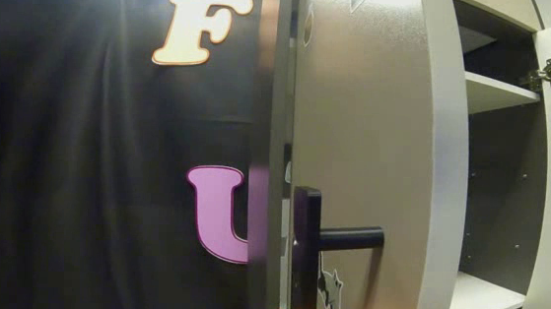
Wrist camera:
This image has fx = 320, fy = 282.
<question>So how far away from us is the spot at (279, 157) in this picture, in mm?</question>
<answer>Looks like 267 mm.</answer>
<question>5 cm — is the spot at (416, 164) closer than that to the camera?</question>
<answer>no</answer>
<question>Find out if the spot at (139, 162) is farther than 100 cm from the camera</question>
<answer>no</answer>
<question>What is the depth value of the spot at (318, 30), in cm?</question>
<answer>Estimated at 22.3 cm.</answer>
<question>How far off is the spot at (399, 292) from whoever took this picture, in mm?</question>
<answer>It's about 96 mm away.</answer>
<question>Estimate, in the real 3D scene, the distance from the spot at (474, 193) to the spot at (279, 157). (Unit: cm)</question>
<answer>Just about 59.7 cm.</answer>
